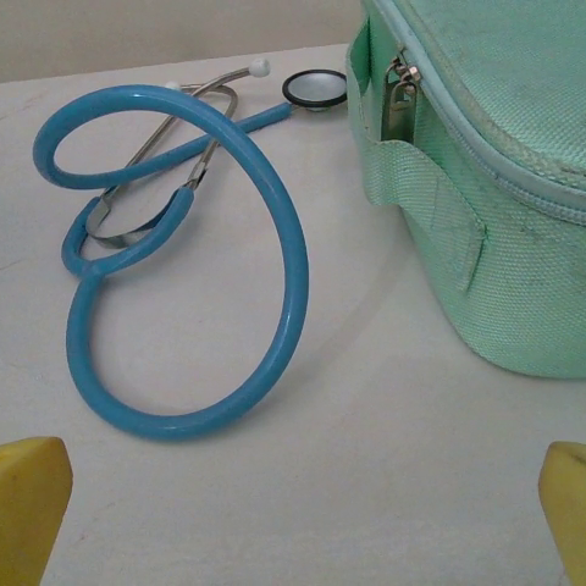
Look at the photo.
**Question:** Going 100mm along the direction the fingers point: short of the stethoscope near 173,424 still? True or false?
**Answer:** false

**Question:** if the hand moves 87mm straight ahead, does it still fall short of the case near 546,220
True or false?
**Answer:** false

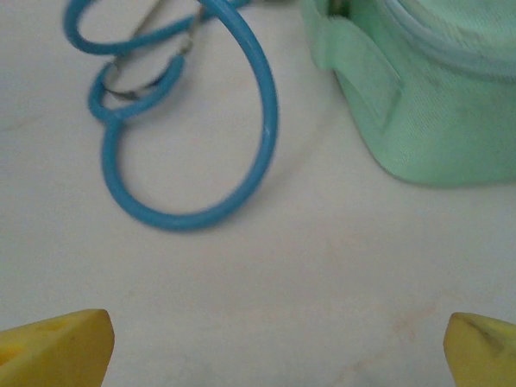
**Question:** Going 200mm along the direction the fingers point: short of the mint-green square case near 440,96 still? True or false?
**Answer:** false

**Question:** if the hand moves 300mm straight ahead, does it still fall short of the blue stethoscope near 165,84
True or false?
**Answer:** false

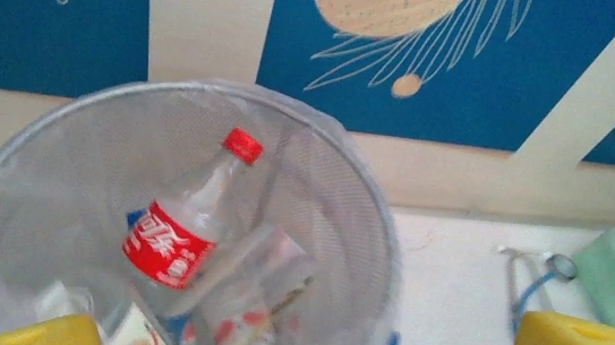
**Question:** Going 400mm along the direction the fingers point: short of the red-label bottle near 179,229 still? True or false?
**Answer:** false

